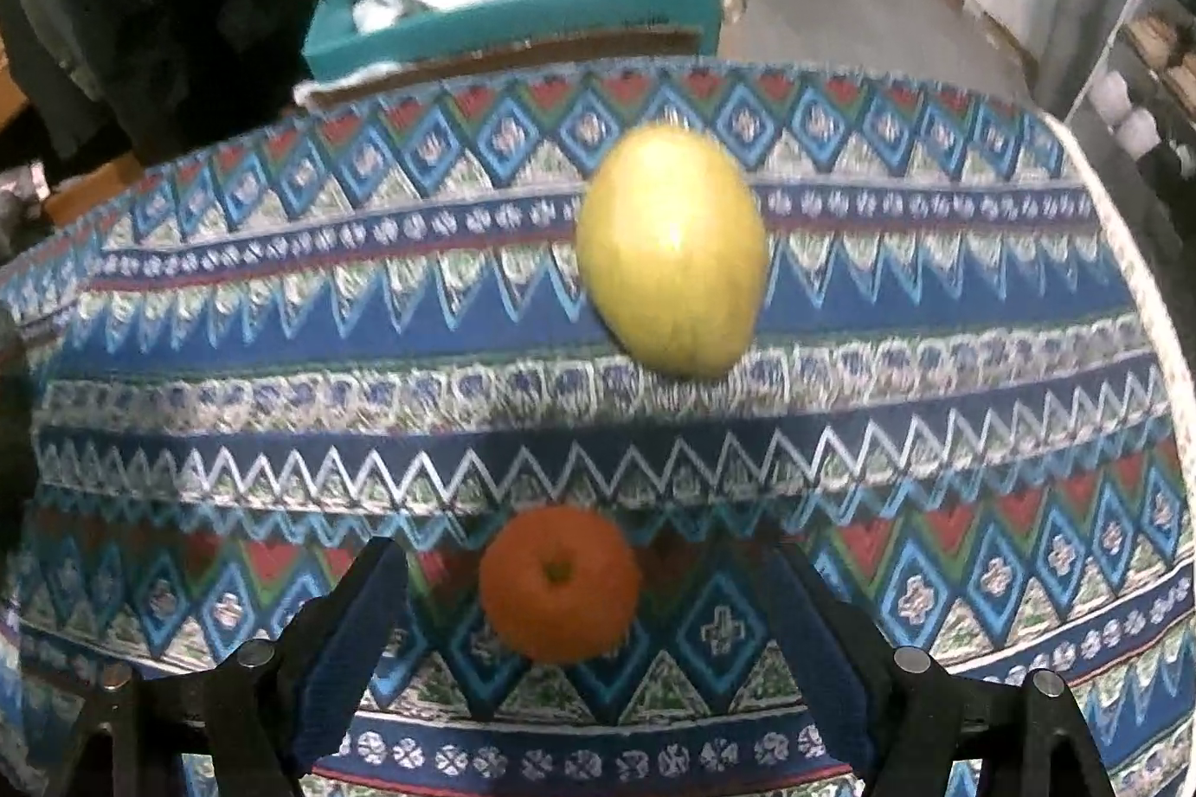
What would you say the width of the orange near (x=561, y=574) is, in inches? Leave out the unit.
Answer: 1.7
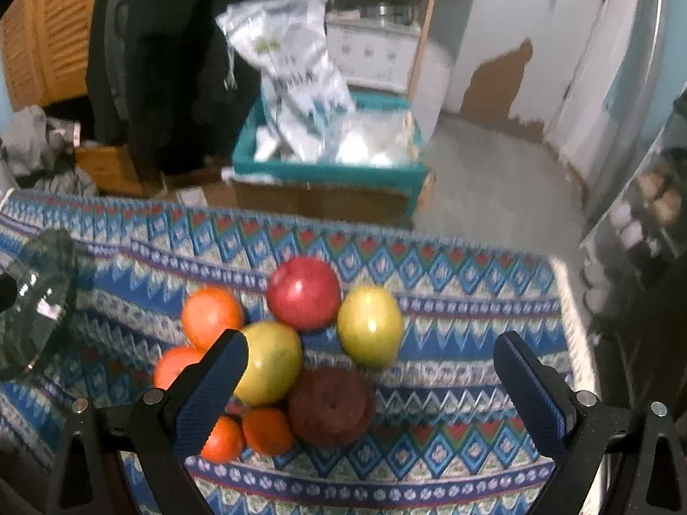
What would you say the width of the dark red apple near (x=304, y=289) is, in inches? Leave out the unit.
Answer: 2.7
